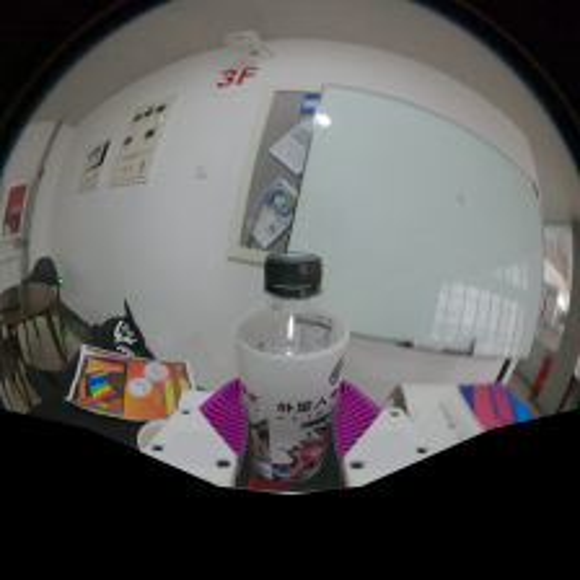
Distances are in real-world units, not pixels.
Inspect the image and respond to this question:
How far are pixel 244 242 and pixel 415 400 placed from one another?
0.979 meters

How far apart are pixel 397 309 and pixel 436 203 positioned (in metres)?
0.366

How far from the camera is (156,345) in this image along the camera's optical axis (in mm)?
1309

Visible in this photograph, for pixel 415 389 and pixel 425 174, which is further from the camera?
pixel 425 174

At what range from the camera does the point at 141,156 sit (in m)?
1.100

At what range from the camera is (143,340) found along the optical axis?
602 mm

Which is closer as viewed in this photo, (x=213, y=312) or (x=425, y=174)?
(x=425, y=174)

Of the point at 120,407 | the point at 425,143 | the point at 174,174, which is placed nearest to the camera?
the point at 120,407

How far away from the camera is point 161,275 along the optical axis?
1.214 m

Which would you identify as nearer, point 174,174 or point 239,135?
point 239,135

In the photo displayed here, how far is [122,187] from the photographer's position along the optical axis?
3.834 ft

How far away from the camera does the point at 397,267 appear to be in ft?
1.983

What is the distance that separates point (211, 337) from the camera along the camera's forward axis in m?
1.224

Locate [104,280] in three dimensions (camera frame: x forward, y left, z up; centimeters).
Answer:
(132.1, 145.8, 6.5)

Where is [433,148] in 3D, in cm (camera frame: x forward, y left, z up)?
(54.9, -50.2, 49.2)

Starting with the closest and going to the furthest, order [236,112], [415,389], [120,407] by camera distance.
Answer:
1. [120,407]
2. [415,389]
3. [236,112]

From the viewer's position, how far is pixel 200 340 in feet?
4.067

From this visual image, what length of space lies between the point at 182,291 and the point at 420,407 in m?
1.252

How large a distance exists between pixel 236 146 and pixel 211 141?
18.4 cm

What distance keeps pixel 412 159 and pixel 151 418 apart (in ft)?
3.149

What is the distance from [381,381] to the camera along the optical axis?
1106 mm

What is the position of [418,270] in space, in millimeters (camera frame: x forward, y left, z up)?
(595, -379, 55)

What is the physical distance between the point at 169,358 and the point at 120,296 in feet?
1.965
